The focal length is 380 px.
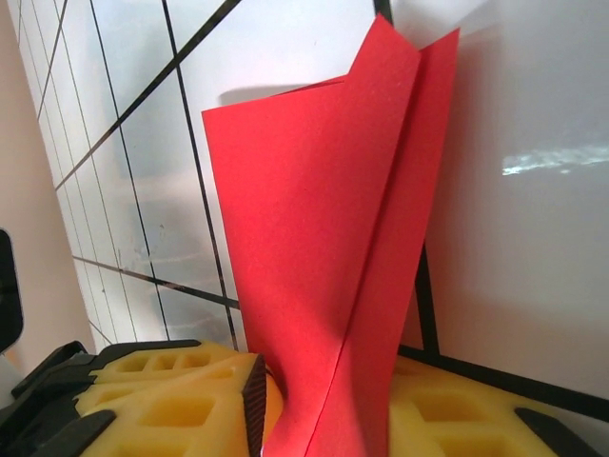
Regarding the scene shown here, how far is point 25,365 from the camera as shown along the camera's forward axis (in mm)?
555

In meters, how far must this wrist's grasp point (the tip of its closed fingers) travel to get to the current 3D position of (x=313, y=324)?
0.014

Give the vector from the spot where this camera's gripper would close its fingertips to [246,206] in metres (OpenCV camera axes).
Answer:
(-0.020, -0.043, 0.027)

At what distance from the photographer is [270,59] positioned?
0.103 metres

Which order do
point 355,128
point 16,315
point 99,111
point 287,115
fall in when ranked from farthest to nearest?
point 99,111, point 16,315, point 287,115, point 355,128

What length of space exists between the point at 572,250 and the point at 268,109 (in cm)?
7.8

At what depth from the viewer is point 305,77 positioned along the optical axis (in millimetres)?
94

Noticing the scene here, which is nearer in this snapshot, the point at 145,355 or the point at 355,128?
the point at 355,128

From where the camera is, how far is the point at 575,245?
0.057 metres

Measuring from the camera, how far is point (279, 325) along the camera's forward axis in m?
0.119

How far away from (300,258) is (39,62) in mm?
467

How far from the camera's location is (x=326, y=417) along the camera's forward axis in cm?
10.0

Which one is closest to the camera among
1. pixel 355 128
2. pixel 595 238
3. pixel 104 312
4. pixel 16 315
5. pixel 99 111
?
pixel 595 238

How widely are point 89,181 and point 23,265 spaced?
32.5 cm

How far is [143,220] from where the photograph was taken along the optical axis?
0.231 meters

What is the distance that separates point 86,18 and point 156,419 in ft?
0.856

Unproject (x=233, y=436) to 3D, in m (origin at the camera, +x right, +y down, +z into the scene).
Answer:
(-0.012, 0.035, 0.064)

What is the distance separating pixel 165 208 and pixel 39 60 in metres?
0.352

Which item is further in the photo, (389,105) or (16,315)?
(16,315)

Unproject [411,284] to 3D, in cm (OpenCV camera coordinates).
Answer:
(2.0, 1.0, 7.1)

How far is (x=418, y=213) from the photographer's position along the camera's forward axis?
6.9 cm

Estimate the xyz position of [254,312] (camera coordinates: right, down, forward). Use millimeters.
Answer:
(-17, 28, 131)

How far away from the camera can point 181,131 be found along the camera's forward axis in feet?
0.522

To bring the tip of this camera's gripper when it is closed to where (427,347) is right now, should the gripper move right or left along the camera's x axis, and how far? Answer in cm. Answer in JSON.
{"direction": "right", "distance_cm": 2.5}

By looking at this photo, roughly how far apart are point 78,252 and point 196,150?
1.441 ft

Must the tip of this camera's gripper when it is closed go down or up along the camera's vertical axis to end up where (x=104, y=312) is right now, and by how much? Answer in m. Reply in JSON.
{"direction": "down", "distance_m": 0.059}

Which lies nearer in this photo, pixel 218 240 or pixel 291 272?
pixel 291 272
